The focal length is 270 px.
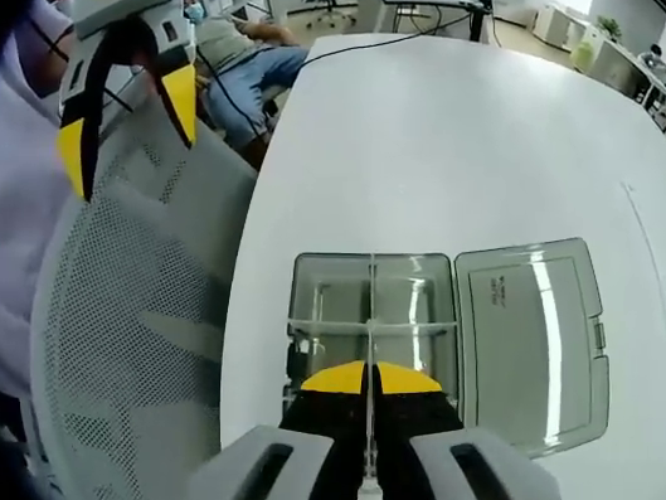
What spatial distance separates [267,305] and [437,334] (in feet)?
0.500

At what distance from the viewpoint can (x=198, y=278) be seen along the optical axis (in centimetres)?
25.7

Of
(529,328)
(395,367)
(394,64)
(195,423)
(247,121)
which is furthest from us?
(247,121)

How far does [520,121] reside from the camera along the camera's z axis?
308 millimetres

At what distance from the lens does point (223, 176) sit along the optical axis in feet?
0.936

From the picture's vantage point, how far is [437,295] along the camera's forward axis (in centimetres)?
21.6

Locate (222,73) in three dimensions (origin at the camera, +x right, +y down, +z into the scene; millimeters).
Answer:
(-481, -719, 854)

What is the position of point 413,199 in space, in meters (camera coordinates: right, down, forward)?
(0.084, -0.053, 0.266)

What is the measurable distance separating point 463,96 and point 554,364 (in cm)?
40.6

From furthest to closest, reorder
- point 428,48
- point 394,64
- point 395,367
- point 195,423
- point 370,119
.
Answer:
point 428,48 > point 394,64 > point 370,119 > point 195,423 > point 395,367

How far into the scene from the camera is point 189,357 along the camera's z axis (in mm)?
224

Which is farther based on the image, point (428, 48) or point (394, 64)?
point (428, 48)

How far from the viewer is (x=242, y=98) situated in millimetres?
804

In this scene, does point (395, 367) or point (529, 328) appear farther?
point (529, 328)

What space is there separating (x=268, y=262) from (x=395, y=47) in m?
0.537

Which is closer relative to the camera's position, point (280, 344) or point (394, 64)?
point (280, 344)

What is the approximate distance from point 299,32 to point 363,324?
12.218 ft

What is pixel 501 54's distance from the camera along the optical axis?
433 mm

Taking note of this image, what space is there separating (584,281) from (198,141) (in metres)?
0.393

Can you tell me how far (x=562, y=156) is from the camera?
0.884 feet

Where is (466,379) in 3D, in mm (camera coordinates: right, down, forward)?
(91, 92, 153)

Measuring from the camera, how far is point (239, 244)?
0.270 m

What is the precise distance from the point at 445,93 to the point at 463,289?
33.9 centimetres
